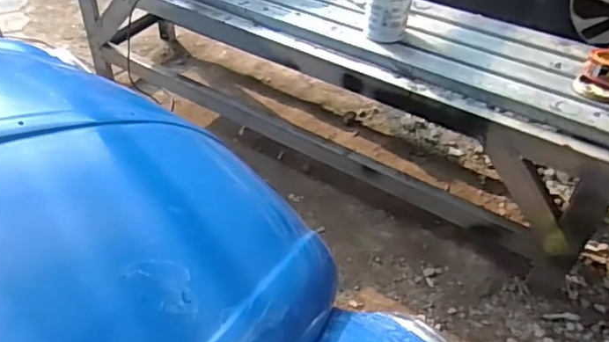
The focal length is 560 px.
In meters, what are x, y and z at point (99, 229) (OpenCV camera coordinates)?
(-0.220, 0.062, 0.575)

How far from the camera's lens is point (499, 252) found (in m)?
1.65

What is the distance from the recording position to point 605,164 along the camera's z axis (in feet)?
4.22

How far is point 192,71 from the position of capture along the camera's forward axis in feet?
7.12

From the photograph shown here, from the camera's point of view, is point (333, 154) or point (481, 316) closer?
point (481, 316)

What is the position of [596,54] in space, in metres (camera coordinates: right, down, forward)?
(0.646, -0.263, 1.396)

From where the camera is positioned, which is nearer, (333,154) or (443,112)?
(443,112)

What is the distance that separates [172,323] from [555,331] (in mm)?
1252

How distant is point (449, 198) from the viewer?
5.168 ft

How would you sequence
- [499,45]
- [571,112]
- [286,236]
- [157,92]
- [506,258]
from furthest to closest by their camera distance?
[157,92], [506,258], [499,45], [571,112], [286,236]

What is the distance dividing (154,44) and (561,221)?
161.3 cm

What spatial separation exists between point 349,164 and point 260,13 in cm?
50.9

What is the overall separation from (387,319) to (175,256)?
35.6 centimetres

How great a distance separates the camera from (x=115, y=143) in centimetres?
75.5

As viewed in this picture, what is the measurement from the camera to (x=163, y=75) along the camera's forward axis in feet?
6.27

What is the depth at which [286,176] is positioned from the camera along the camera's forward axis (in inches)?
72.89

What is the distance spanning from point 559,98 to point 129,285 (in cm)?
110.2

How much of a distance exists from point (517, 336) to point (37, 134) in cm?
127.0

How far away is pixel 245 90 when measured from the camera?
6.851 feet

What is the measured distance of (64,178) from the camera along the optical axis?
60.5 cm

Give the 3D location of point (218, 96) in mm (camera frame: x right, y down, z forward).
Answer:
(-296, -254, 1880)

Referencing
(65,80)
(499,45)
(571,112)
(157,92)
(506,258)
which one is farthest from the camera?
(157,92)

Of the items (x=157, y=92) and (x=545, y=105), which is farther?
(x=157, y=92)
